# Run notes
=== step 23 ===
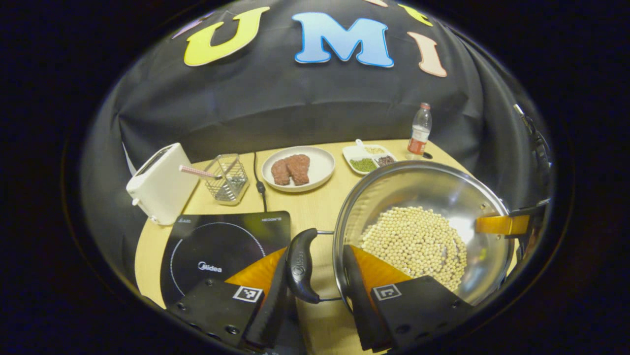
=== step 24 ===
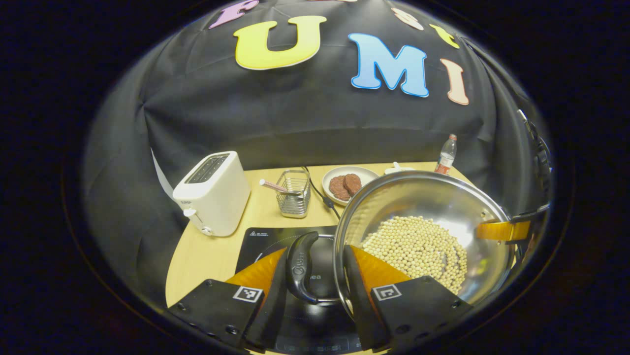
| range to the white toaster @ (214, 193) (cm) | 30.9 |
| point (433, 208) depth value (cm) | 21.3 |
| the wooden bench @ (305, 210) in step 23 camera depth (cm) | 35.8 |
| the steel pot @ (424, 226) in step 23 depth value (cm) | 20.2 |
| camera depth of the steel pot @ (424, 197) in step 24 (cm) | 21.6 |
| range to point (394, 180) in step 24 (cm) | 20.1 |
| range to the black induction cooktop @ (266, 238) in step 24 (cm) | 31.5 |
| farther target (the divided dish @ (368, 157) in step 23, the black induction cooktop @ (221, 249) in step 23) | divided dish |
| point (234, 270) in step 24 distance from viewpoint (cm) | 28.4 |
